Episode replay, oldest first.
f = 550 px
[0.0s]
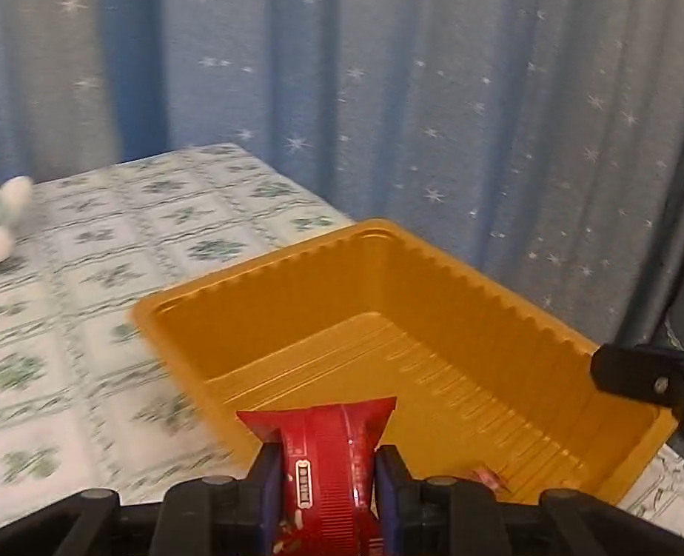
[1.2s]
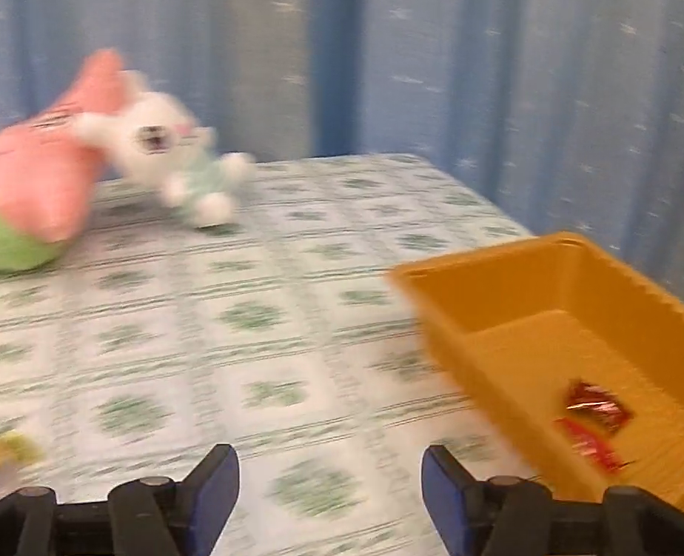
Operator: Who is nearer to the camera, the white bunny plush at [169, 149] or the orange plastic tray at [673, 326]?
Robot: the orange plastic tray
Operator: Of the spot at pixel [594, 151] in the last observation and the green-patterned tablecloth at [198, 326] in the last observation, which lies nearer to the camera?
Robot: the green-patterned tablecloth at [198, 326] in the last observation
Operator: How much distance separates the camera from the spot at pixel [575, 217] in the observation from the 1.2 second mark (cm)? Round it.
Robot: 93 centimeters
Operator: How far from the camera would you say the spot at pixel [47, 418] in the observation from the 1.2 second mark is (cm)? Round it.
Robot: 33 centimeters
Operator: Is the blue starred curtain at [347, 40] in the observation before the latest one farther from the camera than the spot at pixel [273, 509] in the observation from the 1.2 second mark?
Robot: yep
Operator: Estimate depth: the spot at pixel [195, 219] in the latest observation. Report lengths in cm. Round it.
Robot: 55 centimeters
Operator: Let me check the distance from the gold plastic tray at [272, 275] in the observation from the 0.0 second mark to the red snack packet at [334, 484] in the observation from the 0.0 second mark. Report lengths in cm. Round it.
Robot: 25 centimeters
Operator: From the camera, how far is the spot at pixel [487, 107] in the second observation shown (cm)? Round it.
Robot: 87 centimeters
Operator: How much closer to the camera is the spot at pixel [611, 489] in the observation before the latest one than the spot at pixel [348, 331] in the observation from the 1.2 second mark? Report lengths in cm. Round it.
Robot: 21 centimeters
